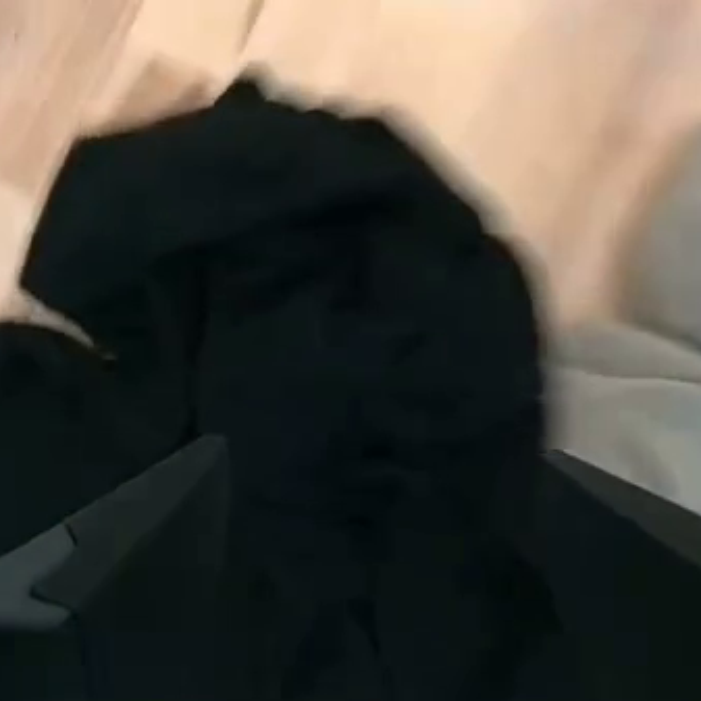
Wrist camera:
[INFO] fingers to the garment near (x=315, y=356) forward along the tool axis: 14.3 centimeters
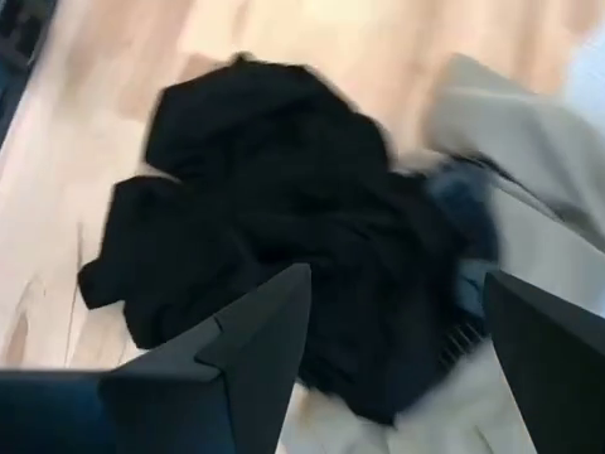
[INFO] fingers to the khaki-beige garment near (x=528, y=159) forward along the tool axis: 22.7 centimeters
